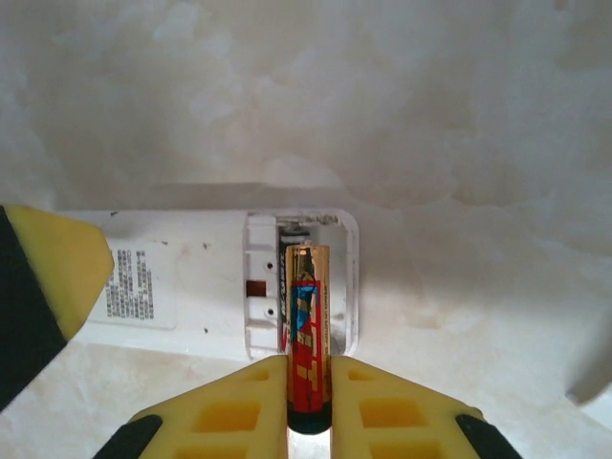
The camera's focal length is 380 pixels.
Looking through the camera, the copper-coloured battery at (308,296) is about 0.08 meters away.
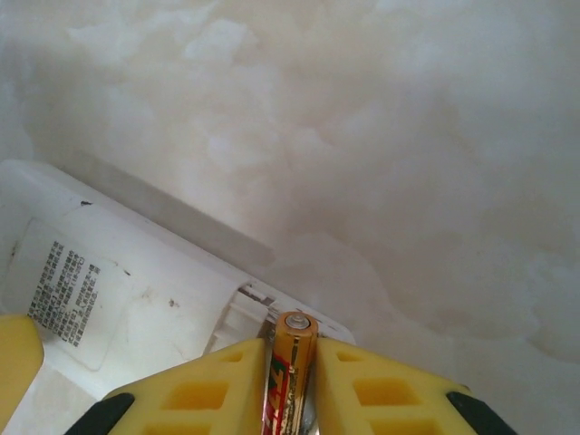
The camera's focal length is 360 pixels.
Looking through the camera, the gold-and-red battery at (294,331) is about 0.08 meters away.
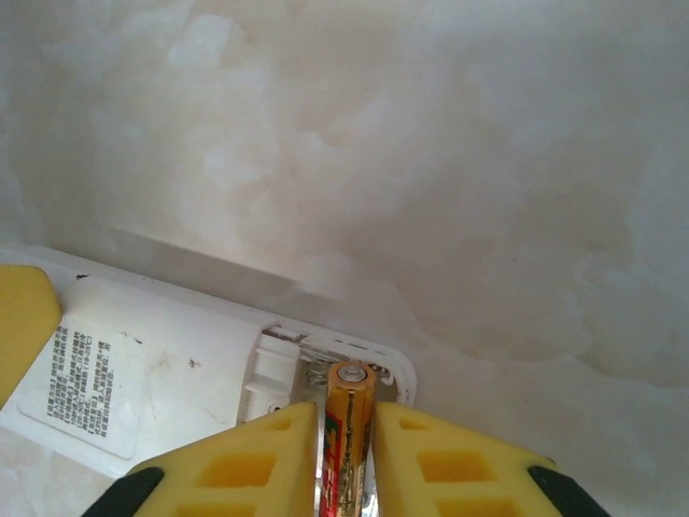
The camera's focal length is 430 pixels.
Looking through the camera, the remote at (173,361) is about 0.10 meters away.
